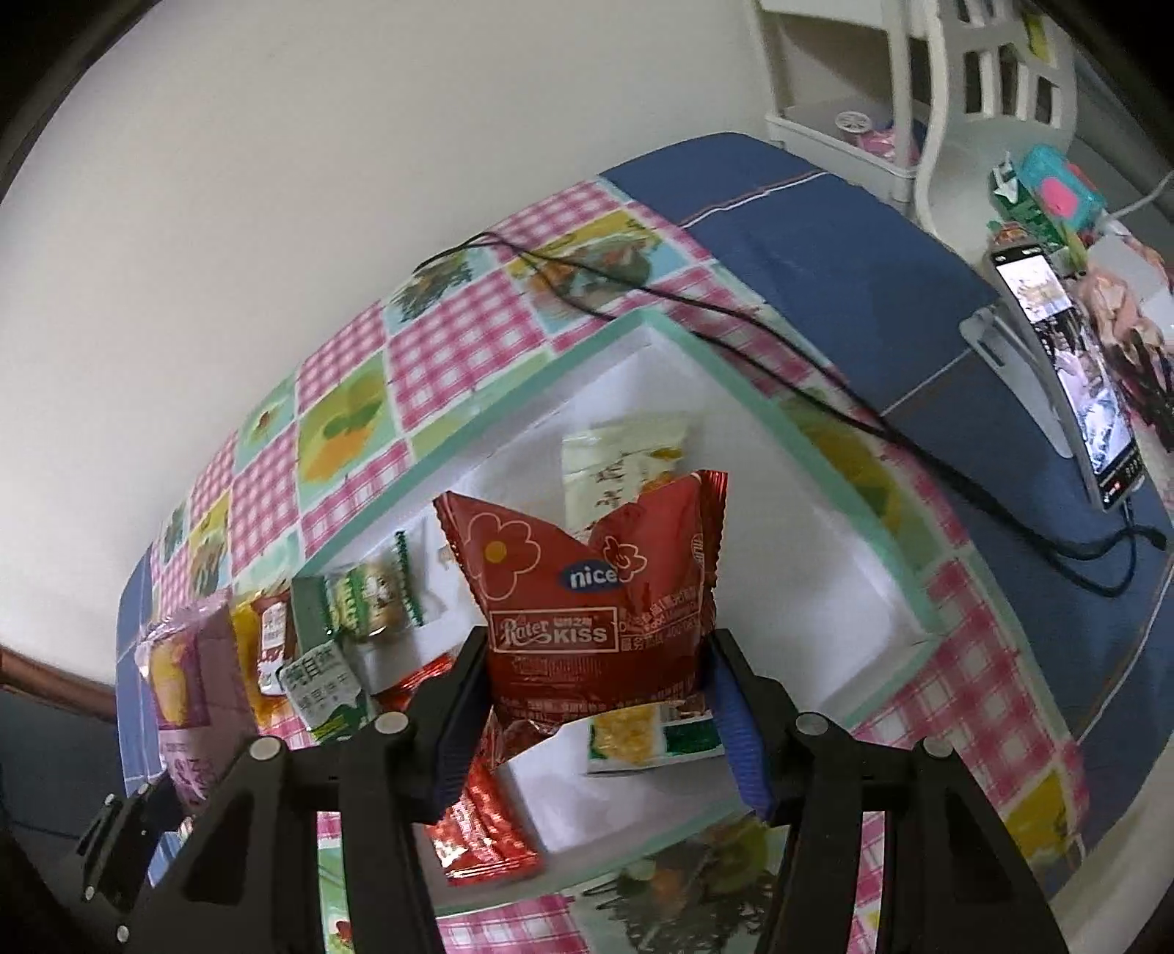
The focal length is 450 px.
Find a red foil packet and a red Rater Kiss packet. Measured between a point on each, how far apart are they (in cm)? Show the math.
Red foil packet: at (478, 842), depth ≈ 17.6 cm
Red Rater Kiss packet: at (601, 624), depth ≈ 8.9 cm
Difference in the image plane ≈ 15.2 cm
Depth difference = 17.6 − 8.9 = 8.7 cm
Straight-line distance = √(difference in the image plane² + depth difference²) = √(15.2² + 8.7²) = 17.5 cm
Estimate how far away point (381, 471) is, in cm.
30.1
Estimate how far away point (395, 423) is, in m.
0.310
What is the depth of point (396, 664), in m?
0.236
